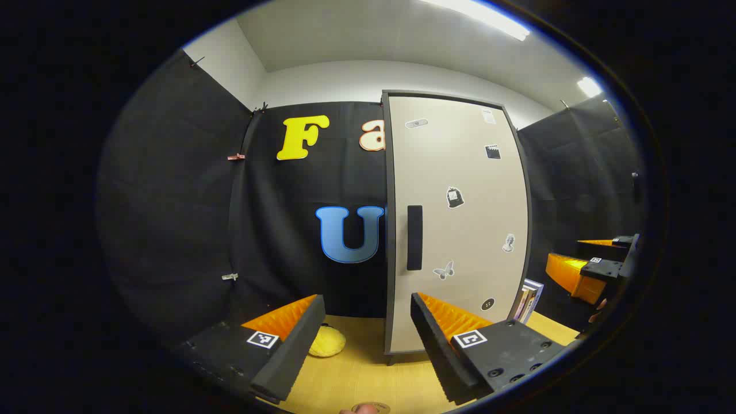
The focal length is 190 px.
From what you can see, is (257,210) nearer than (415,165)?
No

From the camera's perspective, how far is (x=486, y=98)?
0.998 meters

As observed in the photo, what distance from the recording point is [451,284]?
0.360 meters

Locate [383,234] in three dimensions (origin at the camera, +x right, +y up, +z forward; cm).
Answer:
(7.9, -14.0, 85.3)

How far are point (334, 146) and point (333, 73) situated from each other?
0.742 metres

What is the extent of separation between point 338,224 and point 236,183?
62.8 cm

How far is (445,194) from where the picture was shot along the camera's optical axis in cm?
37.4

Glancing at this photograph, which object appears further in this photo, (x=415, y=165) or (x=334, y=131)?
(x=334, y=131)

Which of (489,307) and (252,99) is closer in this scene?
(489,307)

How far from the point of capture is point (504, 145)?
0.381 metres

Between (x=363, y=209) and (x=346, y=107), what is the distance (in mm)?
692

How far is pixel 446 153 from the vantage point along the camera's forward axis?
38.2 centimetres

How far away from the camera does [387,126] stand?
15.66 inches

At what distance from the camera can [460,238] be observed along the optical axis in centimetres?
36.6

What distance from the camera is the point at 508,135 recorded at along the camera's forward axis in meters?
0.382

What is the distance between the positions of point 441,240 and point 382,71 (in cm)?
136.3

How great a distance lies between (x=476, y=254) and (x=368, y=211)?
1.846 feet

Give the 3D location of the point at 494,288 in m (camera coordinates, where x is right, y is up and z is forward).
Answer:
(0.340, -0.241, 0.355)

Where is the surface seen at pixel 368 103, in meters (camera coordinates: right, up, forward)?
(0.014, 0.723, 0.943)

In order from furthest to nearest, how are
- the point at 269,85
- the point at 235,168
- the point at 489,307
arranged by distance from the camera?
the point at 269,85 → the point at 235,168 → the point at 489,307

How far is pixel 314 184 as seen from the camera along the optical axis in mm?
874

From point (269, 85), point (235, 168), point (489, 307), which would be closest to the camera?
point (489, 307)

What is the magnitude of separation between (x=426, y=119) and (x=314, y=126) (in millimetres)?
732
